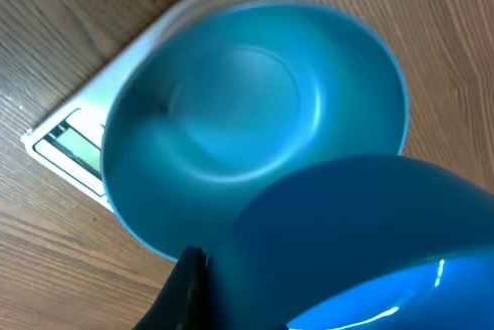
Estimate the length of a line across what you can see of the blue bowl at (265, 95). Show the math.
Actual size ≈ 15.2 cm
Edges: (106, 189), (383, 43)
Size in pixels = √((383 - 106)² + (189 - 43)²) = 313 px
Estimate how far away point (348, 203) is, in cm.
7.2
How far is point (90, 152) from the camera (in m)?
0.247
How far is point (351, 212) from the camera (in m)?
0.070
